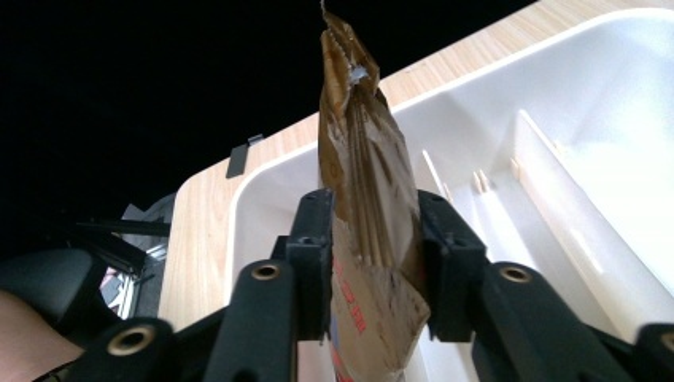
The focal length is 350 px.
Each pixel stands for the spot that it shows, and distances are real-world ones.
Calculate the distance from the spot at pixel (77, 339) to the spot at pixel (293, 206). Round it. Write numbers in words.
Twenty-six centimetres.
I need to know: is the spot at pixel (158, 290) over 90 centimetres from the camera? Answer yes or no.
Yes.
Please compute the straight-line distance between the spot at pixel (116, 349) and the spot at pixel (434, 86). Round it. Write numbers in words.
Thirty-three centimetres.
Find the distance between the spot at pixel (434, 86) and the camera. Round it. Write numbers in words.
Thirty-three centimetres.
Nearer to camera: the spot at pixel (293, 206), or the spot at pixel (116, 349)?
The spot at pixel (116, 349).
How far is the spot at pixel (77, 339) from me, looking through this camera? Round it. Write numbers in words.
Thirty-two centimetres.
